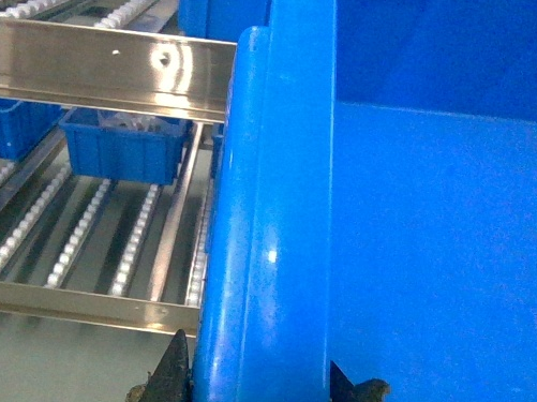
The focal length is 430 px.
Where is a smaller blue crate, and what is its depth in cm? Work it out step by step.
Position in the image: (117, 153)
Opposite edges: (68, 140), (181, 153)
Size in the image = sqrt((181 - 68)^2 + (153 - 140)^2) = 114 px
Real size: about 30.3 cm
Depth = focal length * real size / size in the image = 430 * 30.3 / 114 = 114.3 cm
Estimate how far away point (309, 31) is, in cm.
10.0
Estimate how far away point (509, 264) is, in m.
0.253
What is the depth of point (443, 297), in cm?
24.7
